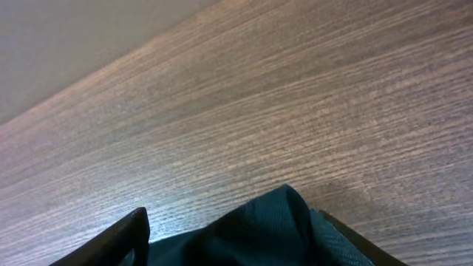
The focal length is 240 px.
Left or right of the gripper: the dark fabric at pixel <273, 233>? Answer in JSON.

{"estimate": "right"}

